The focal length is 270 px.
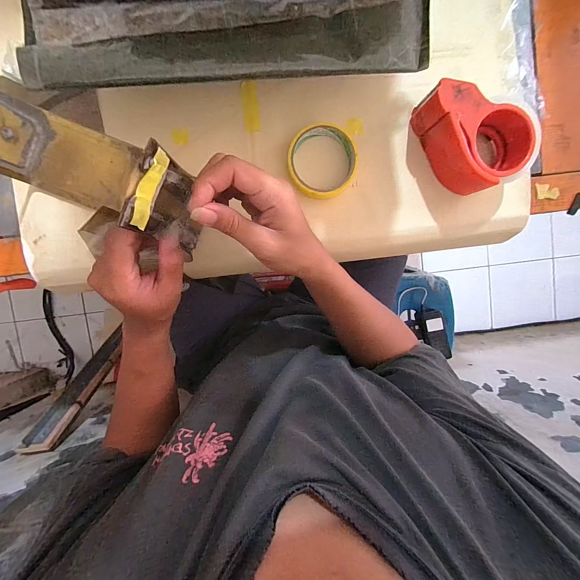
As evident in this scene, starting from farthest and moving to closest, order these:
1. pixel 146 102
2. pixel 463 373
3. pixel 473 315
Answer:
1. pixel 473 315
2. pixel 463 373
3. pixel 146 102

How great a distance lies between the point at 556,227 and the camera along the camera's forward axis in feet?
4.279

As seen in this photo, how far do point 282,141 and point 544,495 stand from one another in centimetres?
42.0

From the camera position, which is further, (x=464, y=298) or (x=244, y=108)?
(x=464, y=298)

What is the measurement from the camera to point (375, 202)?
0.366 m

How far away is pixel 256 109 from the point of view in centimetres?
34.8

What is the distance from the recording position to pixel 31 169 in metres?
0.180

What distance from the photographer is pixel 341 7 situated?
257mm

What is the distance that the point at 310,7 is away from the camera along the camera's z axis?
258 mm

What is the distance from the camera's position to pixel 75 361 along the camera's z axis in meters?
1.195

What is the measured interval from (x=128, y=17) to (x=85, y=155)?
0.609 ft

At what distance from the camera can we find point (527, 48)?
36.1cm

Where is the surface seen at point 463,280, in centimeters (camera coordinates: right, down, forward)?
(84.4, -4.8, 129.7)

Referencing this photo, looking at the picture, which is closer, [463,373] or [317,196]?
[317,196]

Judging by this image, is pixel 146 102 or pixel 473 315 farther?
pixel 473 315

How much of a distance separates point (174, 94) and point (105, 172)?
0.241 metres

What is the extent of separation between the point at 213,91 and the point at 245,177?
221 millimetres

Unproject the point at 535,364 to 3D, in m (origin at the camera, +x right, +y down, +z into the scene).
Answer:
(0.755, 0.228, 0.818)

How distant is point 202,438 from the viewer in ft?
0.821

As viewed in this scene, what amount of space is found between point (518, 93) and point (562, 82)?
0.270 ft

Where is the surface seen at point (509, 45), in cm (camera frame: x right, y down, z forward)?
(29.7, -33.1, 36.0)

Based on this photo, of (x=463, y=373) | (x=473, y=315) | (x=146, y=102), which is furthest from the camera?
(x=473, y=315)

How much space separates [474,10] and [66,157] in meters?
0.512
